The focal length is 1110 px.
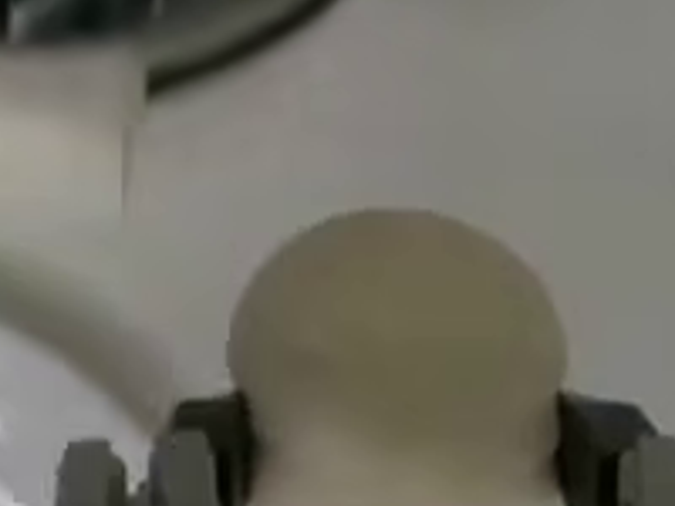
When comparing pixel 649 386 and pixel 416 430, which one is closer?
pixel 416 430

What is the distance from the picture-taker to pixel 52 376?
443mm

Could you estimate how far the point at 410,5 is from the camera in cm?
50.1

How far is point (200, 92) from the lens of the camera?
480 mm

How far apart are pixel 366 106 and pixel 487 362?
28.1 centimetres

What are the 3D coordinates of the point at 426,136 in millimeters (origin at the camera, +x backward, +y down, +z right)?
(-499, -53, 41)

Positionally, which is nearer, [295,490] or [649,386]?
[295,490]

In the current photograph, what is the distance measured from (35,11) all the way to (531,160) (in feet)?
0.83

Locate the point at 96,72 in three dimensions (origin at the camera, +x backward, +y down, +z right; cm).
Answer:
(-33.0, -5.5, -7.3)

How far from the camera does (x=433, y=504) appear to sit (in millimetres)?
215

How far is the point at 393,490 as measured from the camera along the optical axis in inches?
8.50

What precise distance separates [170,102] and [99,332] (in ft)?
0.33

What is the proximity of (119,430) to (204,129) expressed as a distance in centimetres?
13.1

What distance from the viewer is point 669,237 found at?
51.8cm

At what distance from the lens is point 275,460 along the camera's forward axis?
0.22m

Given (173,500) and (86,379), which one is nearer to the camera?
(173,500)

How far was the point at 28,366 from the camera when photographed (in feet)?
1.45
